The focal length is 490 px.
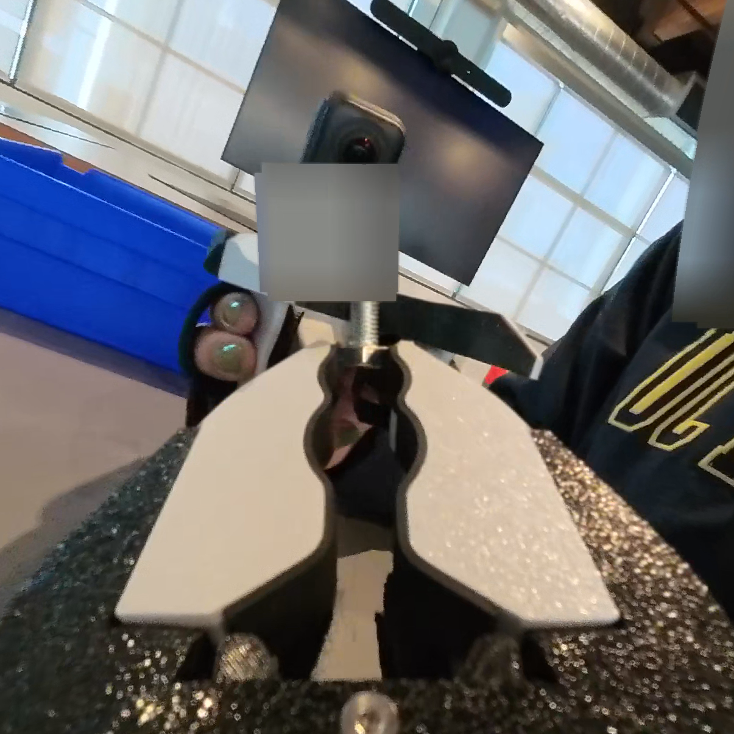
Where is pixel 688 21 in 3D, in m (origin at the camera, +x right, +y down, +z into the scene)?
(2.125, -2.277, 3.334)

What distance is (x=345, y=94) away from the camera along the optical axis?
8.91 inches

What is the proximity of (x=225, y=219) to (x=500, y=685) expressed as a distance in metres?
0.985

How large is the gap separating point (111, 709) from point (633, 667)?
0.060m

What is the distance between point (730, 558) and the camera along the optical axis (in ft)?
0.657

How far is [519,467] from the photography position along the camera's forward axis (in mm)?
87

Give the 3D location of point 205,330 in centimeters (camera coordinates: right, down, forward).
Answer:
(-5.2, -1.1, 15.8)

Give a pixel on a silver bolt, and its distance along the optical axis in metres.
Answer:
(367,326), 0.126 metres

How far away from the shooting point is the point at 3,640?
0.194ft

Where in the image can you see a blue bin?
(45, 234)

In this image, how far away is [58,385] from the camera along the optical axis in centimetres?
30.0

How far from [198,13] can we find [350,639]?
4316 millimetres

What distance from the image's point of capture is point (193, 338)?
0.157 meters

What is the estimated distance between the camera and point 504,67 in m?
3.936

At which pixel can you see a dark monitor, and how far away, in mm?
(450,189), 2995 mm

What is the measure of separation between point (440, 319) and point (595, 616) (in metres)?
0.121

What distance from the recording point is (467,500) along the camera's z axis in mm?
80
